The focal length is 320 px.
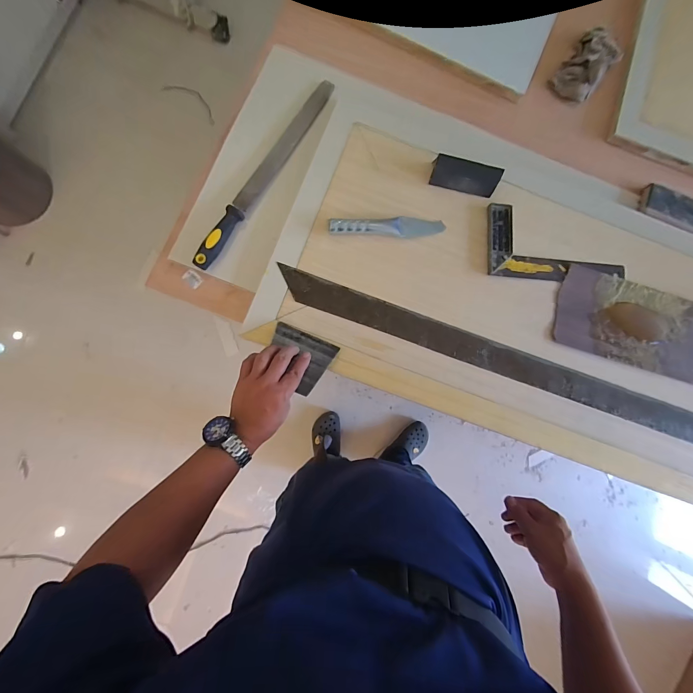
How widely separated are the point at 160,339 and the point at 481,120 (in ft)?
6.097

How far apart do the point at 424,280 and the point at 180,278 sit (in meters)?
0.415

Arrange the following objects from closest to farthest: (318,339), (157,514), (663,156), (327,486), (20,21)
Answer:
(157,514)
(327,486)
(318,339)
(663,156)
(20,21)

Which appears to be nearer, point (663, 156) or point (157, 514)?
point (157, 514)

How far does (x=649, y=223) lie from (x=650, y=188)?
2.59 inches

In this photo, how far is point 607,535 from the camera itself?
1.350m

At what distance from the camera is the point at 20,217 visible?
1.244 m

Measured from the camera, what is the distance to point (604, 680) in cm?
35.4

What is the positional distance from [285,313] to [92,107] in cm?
151.8

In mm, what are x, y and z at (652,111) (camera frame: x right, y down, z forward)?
(594, -457, 629)

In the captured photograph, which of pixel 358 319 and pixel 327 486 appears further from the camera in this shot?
pixel 358 319

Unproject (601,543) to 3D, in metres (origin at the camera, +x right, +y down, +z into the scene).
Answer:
(1.069, 0.825, 1.357)

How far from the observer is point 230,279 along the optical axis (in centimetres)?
53.2

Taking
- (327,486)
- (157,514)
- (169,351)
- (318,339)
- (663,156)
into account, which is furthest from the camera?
(169,351)

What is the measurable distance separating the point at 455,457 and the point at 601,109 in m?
1.127

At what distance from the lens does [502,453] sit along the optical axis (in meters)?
1.306

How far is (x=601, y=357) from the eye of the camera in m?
0.551

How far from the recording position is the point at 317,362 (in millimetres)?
500

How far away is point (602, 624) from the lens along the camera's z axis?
37.5 cm

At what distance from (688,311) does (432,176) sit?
0.510m

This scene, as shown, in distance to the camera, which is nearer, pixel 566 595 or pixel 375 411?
pixel 566 595

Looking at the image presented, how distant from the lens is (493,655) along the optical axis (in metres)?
0.235

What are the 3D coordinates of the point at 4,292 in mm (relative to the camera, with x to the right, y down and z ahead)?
(-1375, -216, 1299)
